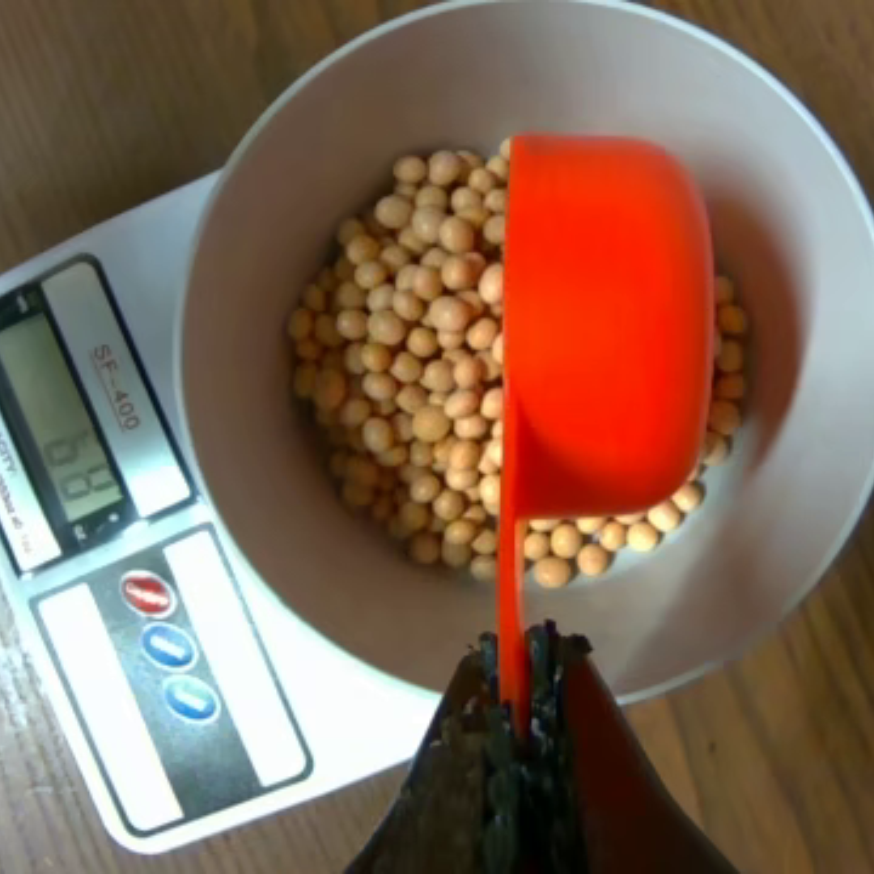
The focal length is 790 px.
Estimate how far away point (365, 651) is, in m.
0.13
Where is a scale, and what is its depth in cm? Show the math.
Pixel: (226, 717)
Endpoints: (51, 250), (288, 807)
Span in the image = √((288 − 51)² + (807 − 250)²) = 605 px
Real span ≈ 15.1 cm
Depth = focal length × real span ÷ span in the image = 790 × 15.1 ÷ 605 = 19.7 cm
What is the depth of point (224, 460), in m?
0.14
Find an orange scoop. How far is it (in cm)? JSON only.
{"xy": [610, 263], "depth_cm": 10.4}
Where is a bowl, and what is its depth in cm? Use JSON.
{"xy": [469, 74], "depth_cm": 14.1}
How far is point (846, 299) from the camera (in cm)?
13.1
